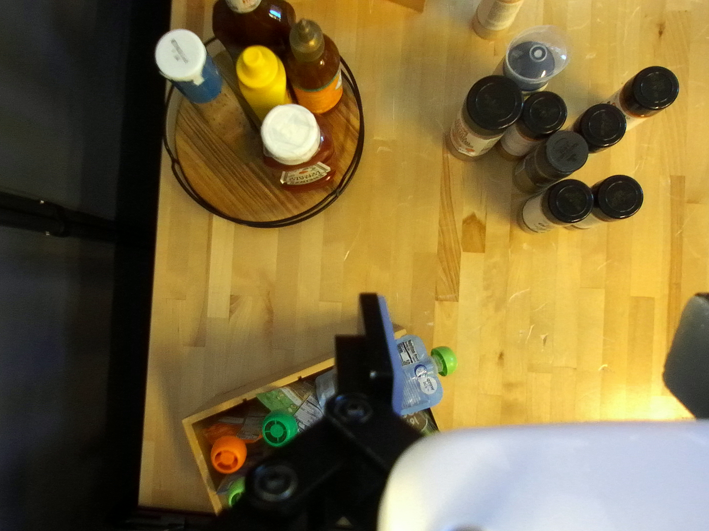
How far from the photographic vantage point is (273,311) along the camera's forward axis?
641 mm

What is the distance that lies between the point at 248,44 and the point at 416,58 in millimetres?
227

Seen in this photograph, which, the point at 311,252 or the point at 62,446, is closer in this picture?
the point at 311,252

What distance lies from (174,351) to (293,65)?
372 millimetres

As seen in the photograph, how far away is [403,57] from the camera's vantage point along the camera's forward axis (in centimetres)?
65.4

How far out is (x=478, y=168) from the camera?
64.6 centimetres

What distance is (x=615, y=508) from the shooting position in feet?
0.229

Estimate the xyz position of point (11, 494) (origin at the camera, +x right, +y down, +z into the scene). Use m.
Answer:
(-0.425, 0.285, 0.605)

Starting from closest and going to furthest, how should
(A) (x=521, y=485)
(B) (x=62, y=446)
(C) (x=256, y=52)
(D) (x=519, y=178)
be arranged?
(A) (x=521, y=485)
(C) (x=256, y=52)
(D) (x=519, y=178)
(B) (x=62, y=446)

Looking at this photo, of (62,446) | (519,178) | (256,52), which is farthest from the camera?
(62,446)

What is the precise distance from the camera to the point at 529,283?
63.8cm

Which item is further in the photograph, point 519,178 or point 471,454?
point 519,178

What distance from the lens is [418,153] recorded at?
2.125ft

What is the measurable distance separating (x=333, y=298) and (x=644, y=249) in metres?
0.372

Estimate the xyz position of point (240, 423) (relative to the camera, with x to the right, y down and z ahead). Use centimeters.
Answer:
(-12.2, 16.9, 54.0)

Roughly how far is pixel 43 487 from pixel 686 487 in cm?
79.8

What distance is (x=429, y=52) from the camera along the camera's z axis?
654 mm

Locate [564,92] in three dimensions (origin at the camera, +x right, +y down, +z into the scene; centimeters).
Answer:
(25.2, -20.9, 64.9)

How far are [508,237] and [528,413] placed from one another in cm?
21.2

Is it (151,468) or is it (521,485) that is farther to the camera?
(151,468)

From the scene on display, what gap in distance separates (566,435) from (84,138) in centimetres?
83.6

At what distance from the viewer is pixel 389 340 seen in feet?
0.403

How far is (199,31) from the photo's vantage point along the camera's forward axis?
66.0 cm
